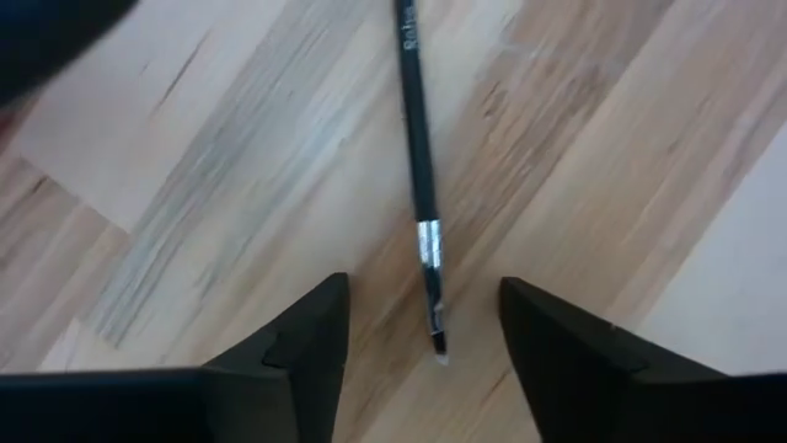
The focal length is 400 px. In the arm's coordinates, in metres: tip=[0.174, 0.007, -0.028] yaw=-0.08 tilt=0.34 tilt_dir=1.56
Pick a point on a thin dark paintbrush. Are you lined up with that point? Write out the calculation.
Thin dark paintbrush: pixel (424, 198)
Going straight down, the gripper lands at: (432, 294)
Offset right in the picture ≈ -0.002 m
Offset up in the picture ≈ 0.026 m
Picture right, in the arm's axes = (cos(yaw), sin(yaw)) = (cos(-0.08), sin(-0.08)) = (0.997, -0.080)
Picture up, in the arm's axes = (-sin(yaw), cos(yaw)) = (0.080, 0.997)
Move = offset right × picture right + offset up × picture up = -0.002 × (0.997, -0.080) + 0.026 × (0.080, 0.997) = (0.000, 0.026) m
New position = tip + move = (0.174, 0.007) + (0.000, 0.026) = (0.174, 0.033) m
Distance to move = √(0.000² + 0.026²) = 0.026 m
Lined up (within 0.02 m)? 0.026 ≥ 0.02, so no
